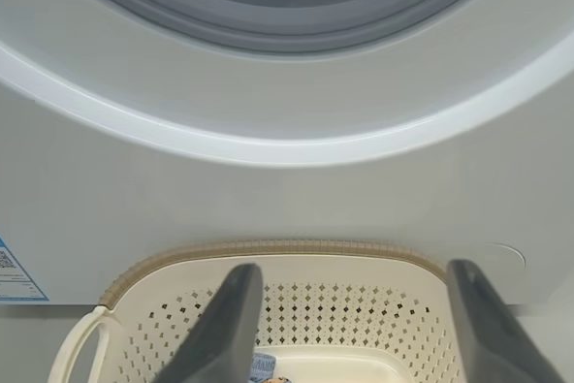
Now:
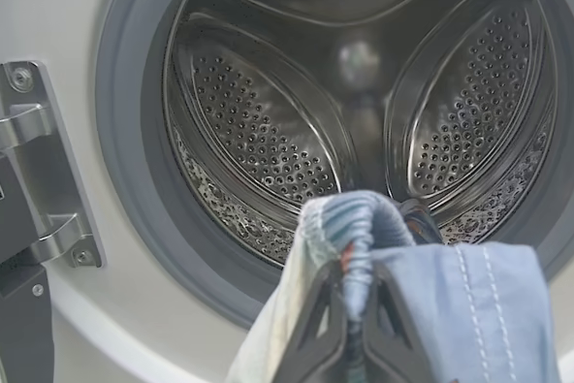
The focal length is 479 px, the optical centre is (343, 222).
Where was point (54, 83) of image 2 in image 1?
out of view
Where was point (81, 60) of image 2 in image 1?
out of view
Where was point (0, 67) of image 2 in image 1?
out of view
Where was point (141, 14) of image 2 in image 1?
out of view
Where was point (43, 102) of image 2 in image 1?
out of view
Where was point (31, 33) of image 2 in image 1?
out of view
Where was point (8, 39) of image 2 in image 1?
out of view
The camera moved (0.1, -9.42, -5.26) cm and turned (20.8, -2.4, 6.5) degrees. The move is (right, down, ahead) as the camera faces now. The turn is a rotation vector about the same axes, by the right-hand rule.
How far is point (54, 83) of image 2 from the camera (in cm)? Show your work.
In image 1: out of view, so can't triangulate
Depth ≈ 26.8 cm
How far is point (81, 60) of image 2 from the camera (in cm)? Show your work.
In image 1: out of view, so can't triangulate
Depth ≈ 26.3 cm
